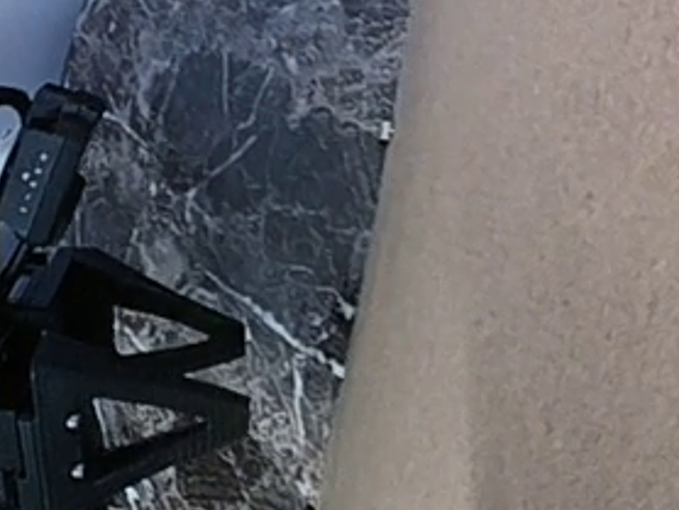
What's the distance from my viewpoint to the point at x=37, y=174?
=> approx. 10.8 inches
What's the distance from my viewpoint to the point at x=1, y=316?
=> approx. 11.1 inches
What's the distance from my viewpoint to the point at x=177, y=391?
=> approx. 11.3 inches
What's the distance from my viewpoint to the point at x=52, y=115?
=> approx. 10.7 inches
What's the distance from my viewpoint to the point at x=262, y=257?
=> approx. 15.4 inches
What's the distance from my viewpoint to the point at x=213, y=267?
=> approx. 16.6 inches
